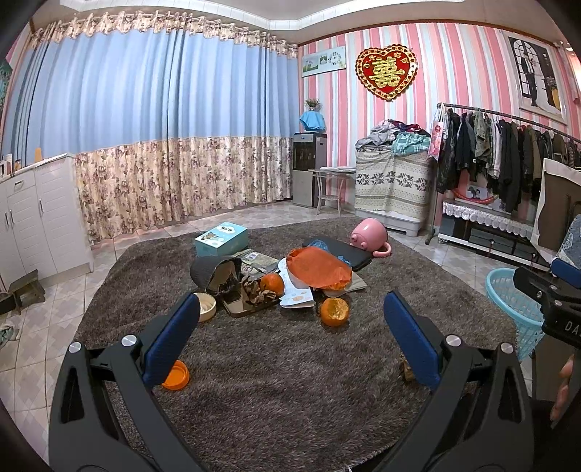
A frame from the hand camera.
(1) Looking at this photo, is the teal box located at (222,239) or the shaggy brown rug located at (275,381) farther from where the picture was taken?
Solution: The teal box is deeper.
(2) Find the difference in distance from the camera, the dark pouch located at (214,270) versus the orange lid located at (176,375).
Solution: Just about 13.0 centimetres.
(3) What depth would a depth sensor at the camera report for the small tray located at (248,307)?
Solution: Close to 33.4 centimetres.
(4) Figure out whether the orange plastic bag located at (317,268) or the spot at pixel (276,423) is nearer the camera.
Solution: That's the spot at pixel (276,423).
(5) The spot at pixel (325,92) — depth?
Solution: Its depth is about 273.1 centimetres.
(6) please estimate depth for the spot at pixel (102,218)
Solution: I'd say 165.9 centimetres.
